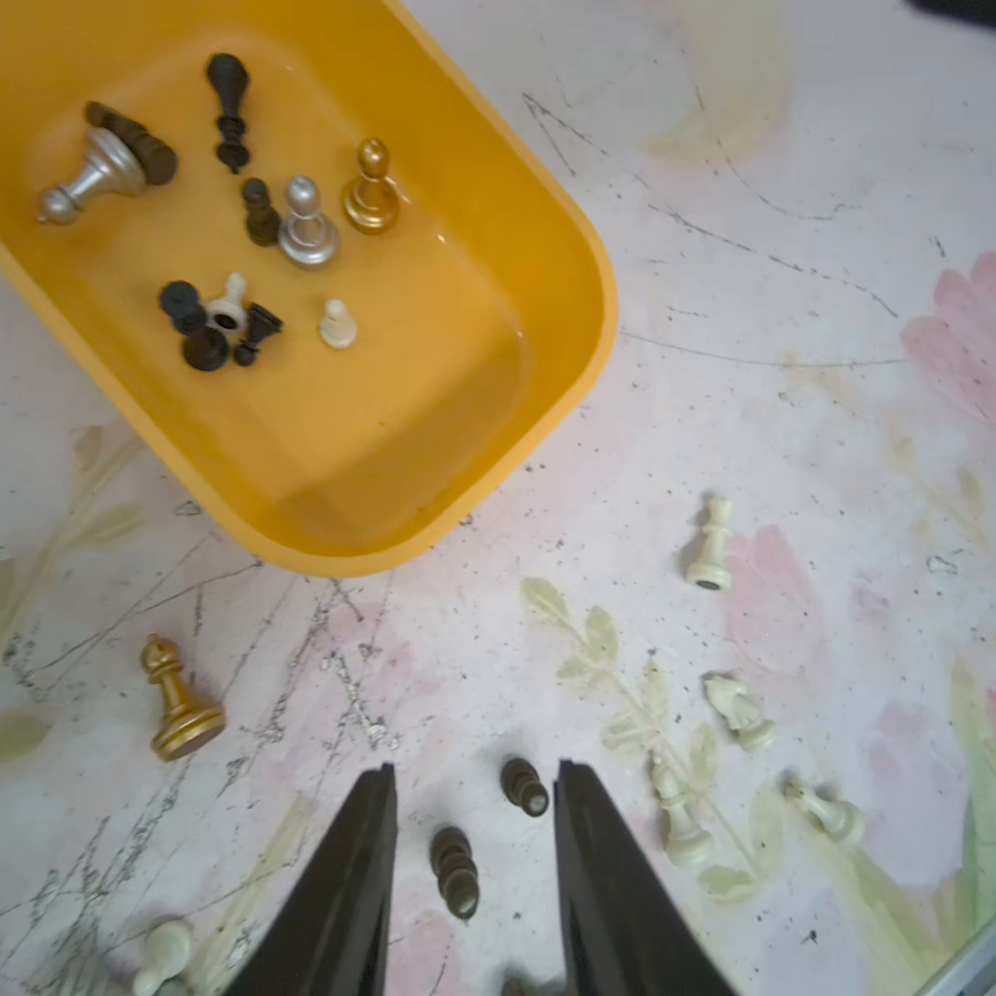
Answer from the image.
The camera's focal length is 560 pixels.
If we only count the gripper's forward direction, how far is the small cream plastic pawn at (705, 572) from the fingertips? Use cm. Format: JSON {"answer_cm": 14.2}
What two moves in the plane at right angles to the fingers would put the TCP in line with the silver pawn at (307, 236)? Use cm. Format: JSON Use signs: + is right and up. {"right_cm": -7.2, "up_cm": 6.8}
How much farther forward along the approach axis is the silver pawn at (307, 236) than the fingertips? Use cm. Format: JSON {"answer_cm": 19.7}
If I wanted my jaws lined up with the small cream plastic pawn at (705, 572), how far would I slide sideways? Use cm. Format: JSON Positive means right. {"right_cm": 10.1}
